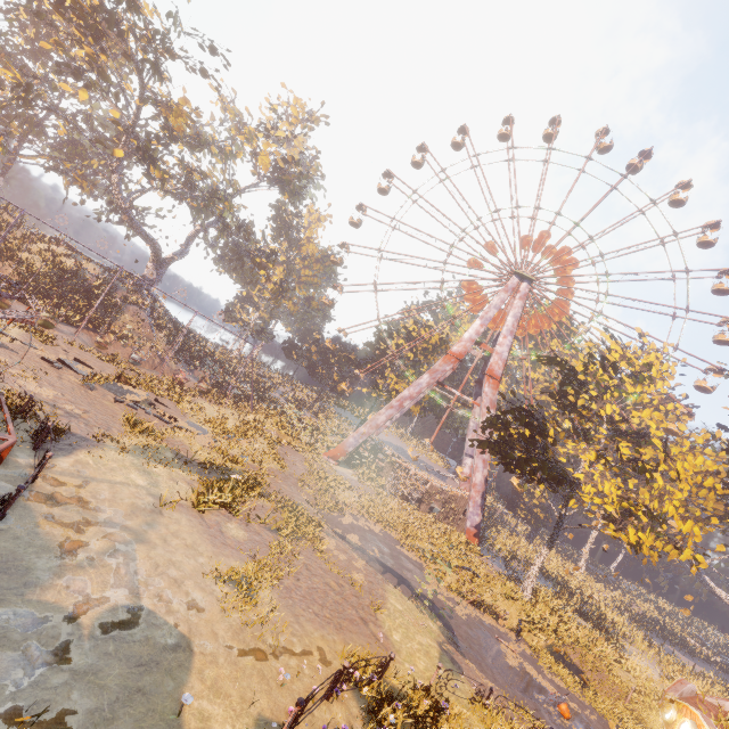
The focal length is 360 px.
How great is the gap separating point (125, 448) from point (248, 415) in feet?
66.2

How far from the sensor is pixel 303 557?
1399cm

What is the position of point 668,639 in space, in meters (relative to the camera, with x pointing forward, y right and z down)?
(46.81, 38.99, 35.33)

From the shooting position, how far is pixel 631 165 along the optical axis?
138ft

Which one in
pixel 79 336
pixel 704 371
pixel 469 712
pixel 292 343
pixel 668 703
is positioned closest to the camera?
pixel 668 703

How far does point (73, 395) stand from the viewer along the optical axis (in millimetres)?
16328

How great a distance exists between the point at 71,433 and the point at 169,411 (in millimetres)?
9801

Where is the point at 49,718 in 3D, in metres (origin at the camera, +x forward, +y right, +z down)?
(5.50, -4.75, 5.34)

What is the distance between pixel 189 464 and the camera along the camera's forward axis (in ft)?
54.2

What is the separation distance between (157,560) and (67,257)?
35.2 metres

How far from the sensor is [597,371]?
25.5m

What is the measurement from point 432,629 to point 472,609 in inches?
267

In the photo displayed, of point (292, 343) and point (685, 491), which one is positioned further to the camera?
point (292, 343)

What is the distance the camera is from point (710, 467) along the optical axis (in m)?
19.0

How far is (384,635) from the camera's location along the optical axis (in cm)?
1241

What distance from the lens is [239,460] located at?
1977cm

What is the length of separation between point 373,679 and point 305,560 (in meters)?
5.29

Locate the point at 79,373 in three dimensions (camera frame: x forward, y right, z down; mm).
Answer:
(20000, -15656, 469)

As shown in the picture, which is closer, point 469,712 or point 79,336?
point 469,712

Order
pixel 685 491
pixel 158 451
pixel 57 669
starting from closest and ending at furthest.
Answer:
pixel 57 669 → pixel 158 451 → pixel 685 491

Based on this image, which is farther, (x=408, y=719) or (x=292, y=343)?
(x=292, y=343)

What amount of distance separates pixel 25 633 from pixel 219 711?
3.75 meters

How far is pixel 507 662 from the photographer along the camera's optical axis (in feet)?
55.8
